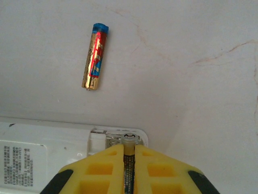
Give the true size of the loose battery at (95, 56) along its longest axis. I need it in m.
0.04 m
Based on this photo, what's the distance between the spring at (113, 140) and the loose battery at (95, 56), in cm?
5 cm
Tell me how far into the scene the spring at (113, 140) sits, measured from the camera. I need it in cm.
9 cm
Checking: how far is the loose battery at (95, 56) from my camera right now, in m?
0.10 m
